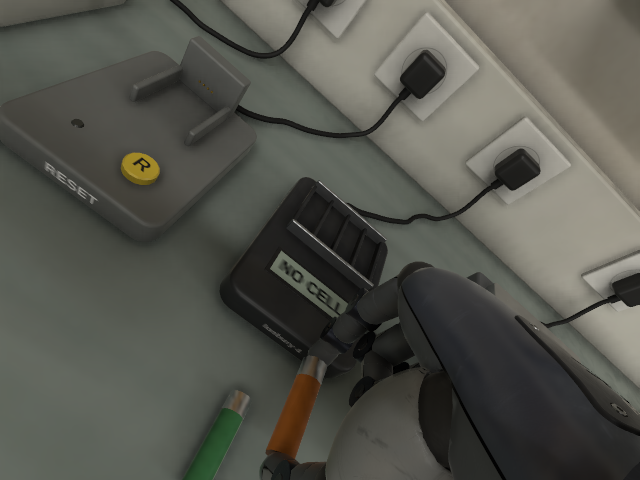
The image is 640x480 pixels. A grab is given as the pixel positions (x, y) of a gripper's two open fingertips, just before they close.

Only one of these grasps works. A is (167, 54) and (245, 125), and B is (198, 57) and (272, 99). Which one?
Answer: A

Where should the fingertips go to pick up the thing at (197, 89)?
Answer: [[147, 65], [245, 117]]

